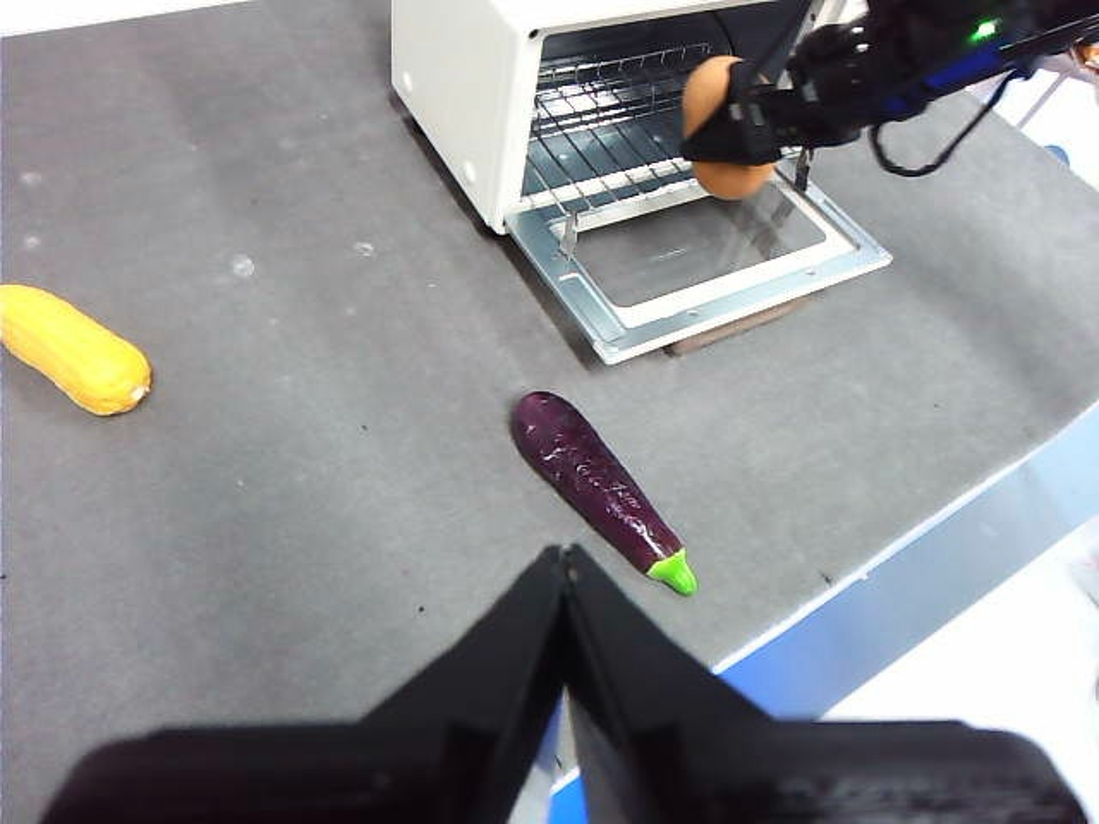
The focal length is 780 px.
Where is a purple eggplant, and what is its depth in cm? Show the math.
Location: (558, 442)
Opposite edges: (518, 401), (694, 577)
Size in the image = √((694 - 518)² + (577 - 401)²) = 249 px
Physical size ≈ 16.2 cm
Depth = focal length · physical size / size in the image = 780 · 16.2 / 249 = 50.7 cm
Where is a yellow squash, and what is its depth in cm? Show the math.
Location: (97, 368)
Opposite edges: (50, 376), (88, 317)
Size in the image = √((88 - 50)² + (376 - 317)²) = 70 px
Physical size ≈ 4.3 cm
Depth = focal length · physical size / size in the image = 780 · 4.3 / 70 = 47.9 cm
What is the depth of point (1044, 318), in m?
0.705
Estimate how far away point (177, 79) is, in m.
0.696
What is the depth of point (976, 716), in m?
0.486
